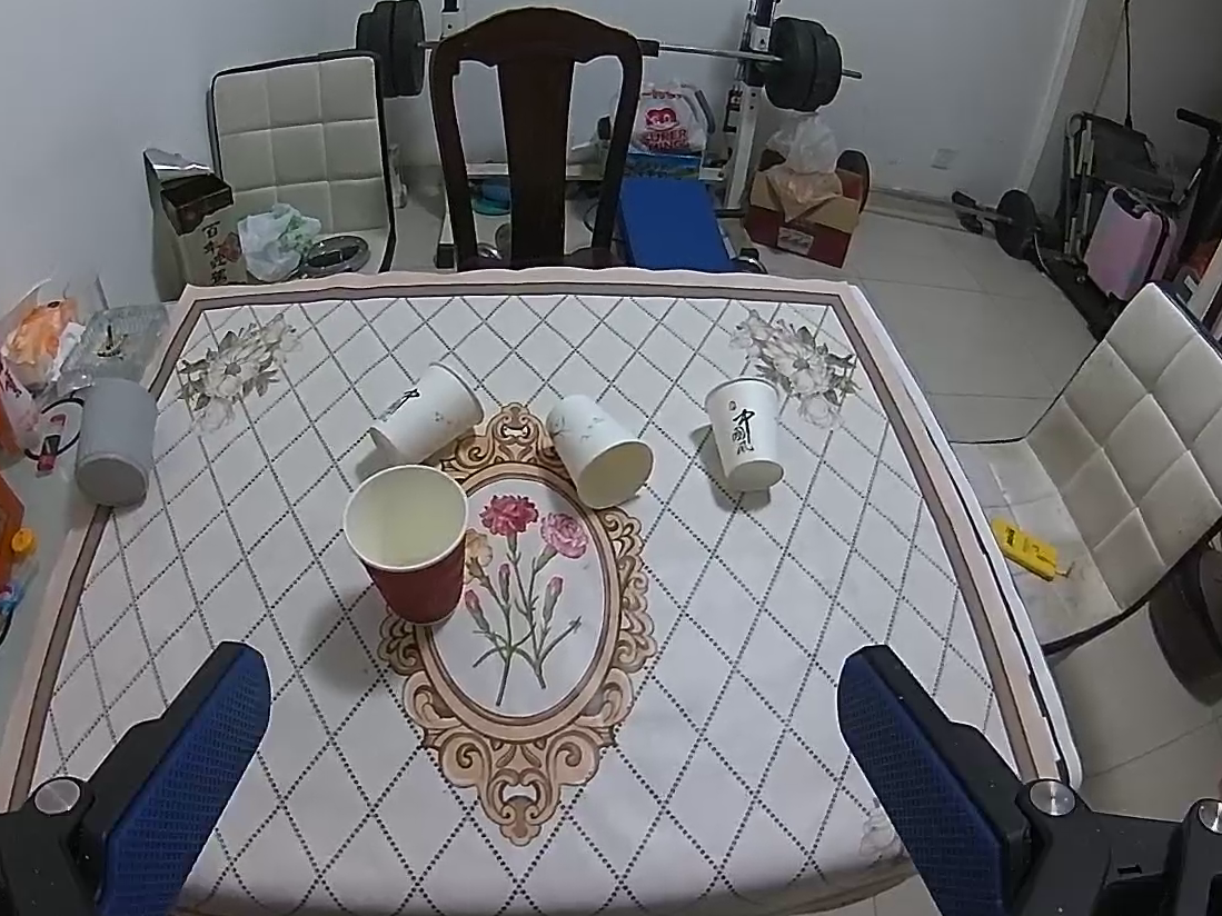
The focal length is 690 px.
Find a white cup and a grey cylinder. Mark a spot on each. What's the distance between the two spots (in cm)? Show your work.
White cup: at (609, 463), depth ≈ 58.0 cm
Grey cylinder: at (115, 452), depth ≈ 55.1 cm
Offset across the image ≈ 45.9 cm
Depth offset = 58.0 - 55.1 = 2.9 cm
Total distance = sqrt(offset across the image^2 + depth offset^2) = sqrt(45.9^2 + 2.9^2) = 46.0 cm
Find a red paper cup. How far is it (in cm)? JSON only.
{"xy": [405, 518], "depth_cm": 48.0}
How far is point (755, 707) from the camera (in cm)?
48.9
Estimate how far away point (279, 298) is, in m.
0.821
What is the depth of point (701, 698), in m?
0.494
